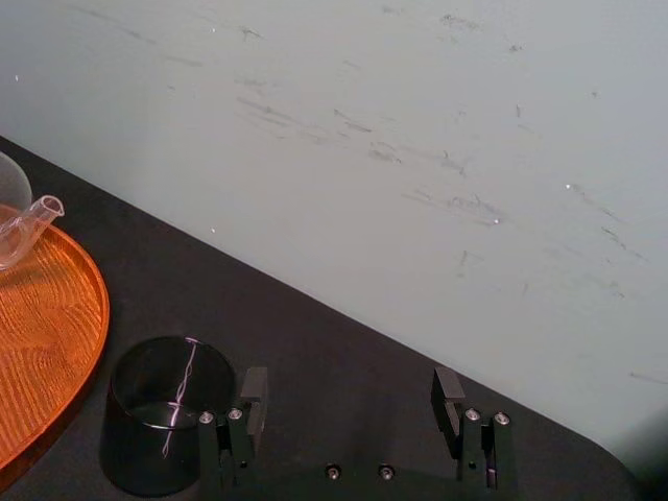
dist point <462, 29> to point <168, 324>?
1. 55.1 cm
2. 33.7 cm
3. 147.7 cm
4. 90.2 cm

2. 33.7 cm

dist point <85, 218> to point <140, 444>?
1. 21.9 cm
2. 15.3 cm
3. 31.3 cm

3. 31.3 cm

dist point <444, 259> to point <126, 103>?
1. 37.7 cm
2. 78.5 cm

1. 37.7 cm

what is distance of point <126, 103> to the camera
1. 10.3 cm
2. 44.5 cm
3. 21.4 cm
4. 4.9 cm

2. 44.5 cm

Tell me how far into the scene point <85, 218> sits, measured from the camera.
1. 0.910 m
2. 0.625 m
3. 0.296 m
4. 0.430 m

4. 0.430 m

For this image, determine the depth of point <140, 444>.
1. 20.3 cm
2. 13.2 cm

1. 20.3 cm

